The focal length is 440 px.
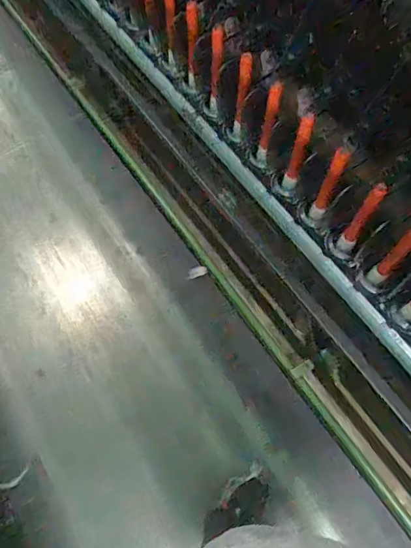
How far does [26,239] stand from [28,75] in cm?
64.1

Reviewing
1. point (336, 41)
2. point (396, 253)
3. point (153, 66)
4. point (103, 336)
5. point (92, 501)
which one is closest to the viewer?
point (336, 41)

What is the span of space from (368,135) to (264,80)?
6.98 inches

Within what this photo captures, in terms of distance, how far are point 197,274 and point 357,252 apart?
30.37 inches

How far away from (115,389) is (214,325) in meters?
0.35

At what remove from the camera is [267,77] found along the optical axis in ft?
2.05

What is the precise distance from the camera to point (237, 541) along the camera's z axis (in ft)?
1.83

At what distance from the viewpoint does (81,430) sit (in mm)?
1210

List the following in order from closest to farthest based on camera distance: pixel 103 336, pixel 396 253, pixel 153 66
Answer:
1. pixel 396 253
2. pixel 153 66
3. pixel 103 336

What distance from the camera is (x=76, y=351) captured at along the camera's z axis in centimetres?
130.5

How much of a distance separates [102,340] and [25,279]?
34.8cm

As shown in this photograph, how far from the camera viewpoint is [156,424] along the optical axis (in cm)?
120.4

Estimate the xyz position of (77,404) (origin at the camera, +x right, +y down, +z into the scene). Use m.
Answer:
(-0.363, 0.372, 1.238)

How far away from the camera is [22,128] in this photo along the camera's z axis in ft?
5.36

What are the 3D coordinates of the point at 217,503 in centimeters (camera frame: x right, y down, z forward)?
(3.1, 59.2, 112.4)

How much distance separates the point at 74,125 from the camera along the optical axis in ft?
5.40

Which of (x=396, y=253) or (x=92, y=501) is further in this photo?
(x=92, y=501)

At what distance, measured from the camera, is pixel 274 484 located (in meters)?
1.19

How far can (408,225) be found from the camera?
576 mm

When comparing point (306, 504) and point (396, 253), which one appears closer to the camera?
point (396, 253)

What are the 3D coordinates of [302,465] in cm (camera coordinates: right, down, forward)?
(27.3, 54.0, 122.9)

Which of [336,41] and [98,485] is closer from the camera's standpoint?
[336,41]

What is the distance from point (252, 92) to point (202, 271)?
2.527 ft
